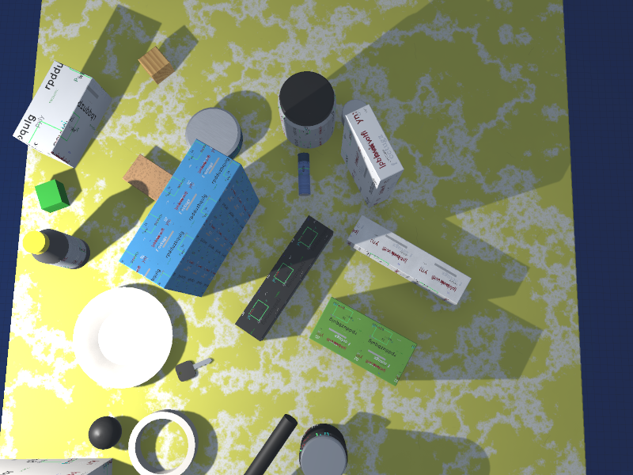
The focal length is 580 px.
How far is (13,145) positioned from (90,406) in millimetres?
1337

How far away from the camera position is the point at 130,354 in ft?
2.820

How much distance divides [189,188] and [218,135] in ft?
0.709

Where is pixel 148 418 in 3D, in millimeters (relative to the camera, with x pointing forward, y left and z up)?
(826, 241, -259)

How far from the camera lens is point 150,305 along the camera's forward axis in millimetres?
861

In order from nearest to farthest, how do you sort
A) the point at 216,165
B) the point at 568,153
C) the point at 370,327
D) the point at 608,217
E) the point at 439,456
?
1. the point at 216,165
2. the point at 370,327
3. the point at 439,456
4. the point at 568,153
5. the point at 608,217

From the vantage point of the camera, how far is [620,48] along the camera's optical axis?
1.916 metres

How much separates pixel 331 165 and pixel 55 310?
1.560 ft

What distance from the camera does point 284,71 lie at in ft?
3.047

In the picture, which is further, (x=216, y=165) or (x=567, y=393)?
(x=567, y=393)

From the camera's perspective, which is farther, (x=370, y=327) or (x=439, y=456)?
(x=439, y=456)

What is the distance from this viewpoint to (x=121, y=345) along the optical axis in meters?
0.862

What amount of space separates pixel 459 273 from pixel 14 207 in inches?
61.40

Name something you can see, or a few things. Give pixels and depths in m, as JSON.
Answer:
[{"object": "jar", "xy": [323, 451], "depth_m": 0.751}, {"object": "box", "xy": [363, 341], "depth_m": 0.784}, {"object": "battery", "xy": [304, 174], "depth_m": 0.884}]

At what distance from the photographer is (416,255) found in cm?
84.2

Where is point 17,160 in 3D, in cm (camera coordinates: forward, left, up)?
(187.3, 97.1, 25.1)

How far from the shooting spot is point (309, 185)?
0.887m

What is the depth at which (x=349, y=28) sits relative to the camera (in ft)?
3.081
